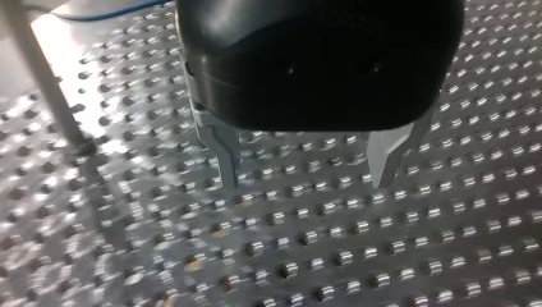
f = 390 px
(1) Which lies at a shorter distance from the camera: the surface at x=216, y=161 or the surface at x=97, y=292? Reply in plain English.
Solution: Checking the surface at x=216, y=161 against the surface at x=97, y=292, the one with less depth is the surface at x=97, y=292.
(2) How far off is the surface at x=353, y=255 from whoever took this picture? Reply in plain English.
Solution: Measured from the camera, the surface at x=353, y=255 is 19.5 cm away.
(3) What is the depth value of the surface at x=31, y=206? Reply in plain English.
Solution: The camera is separated from the surface at x=31, y=206 by 20.0 cm.
(4) How far back from the lens is the surface at x=327, y=207? Reply in plain English.
Solution: In this image, the depth of the surface at x=327, y=207 is roughly 20.8 cm.
(5) How far off is the surface at x=469, y=219 from whoever took this picture? Reply in plain English.
Solution: The scene depth at the surface at x=469, y=219 is 21.2 cm.
(6) If I'm looking through this camera, how far away is the surface at x=133, y=58? Reply in plain English.
Solution: The distance from the camera to the surface at x=133, y=58 comes out to 26.8 cm.
(7) From the surface at x=31, y=206, how far is the surface at x=327, y=207? Reply in plain English.
Solution: The estimated distance from the surface at x=327, y=207 to the surface at x=31, y=206 is 15.4 cm.
